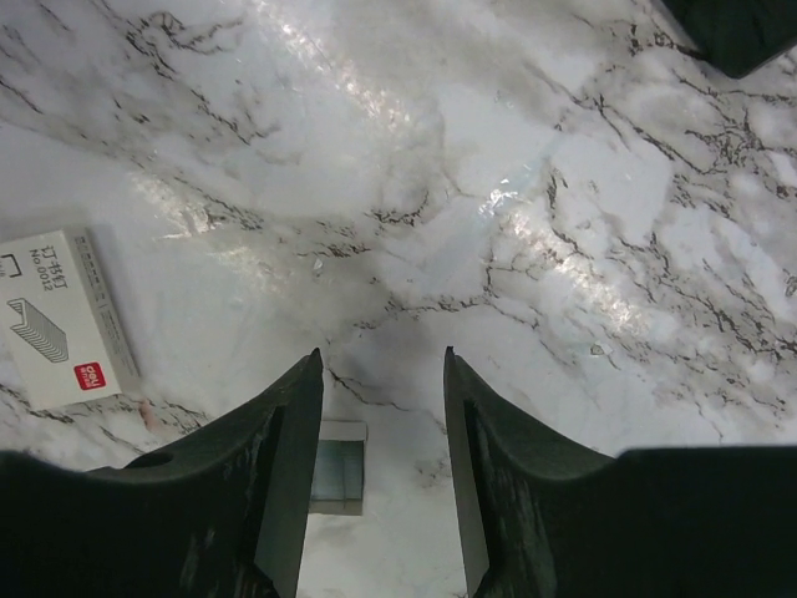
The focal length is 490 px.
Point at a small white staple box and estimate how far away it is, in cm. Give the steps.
Position in the image: (59, 320)
Endpoints: (28, 236), (87, 400)
Size in the image = √((87 − 28)² + (400 − 236)²) = 174 px
Physical size ≈ 5.4 cm
Distance from the camera = focal length × physical size ÷ size in the image = 490 × 5.4 ÷ 174 = 15.2 cm
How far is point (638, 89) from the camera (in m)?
0.152
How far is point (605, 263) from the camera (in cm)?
16.4
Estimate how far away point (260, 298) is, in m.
0.166
